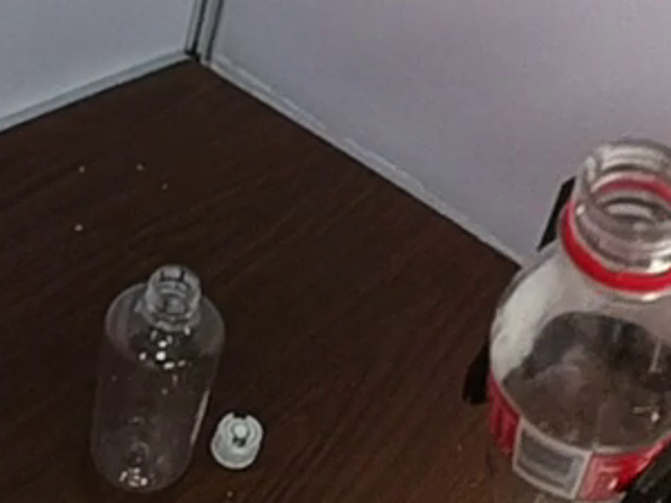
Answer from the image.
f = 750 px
the uncapped plain bottle located at (157, 381) grasp width (centimeters):
7
foreground pick, the uncapped plain bottle located at (157, 381) vs the labelled bottle located at (598, 376):
labelled bottle
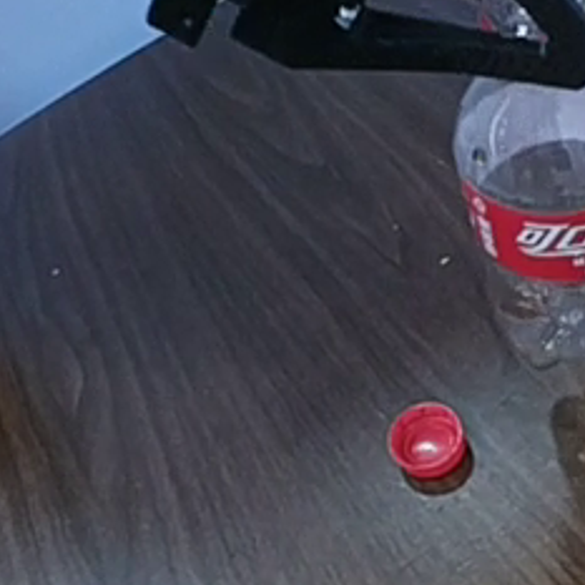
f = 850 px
the red cap located at (425, 443) grasp width (centimeters):
3
foreground pick, the shorter bottle located at (558, 224) vs the red cap located at (425, 443):
shorter bottle
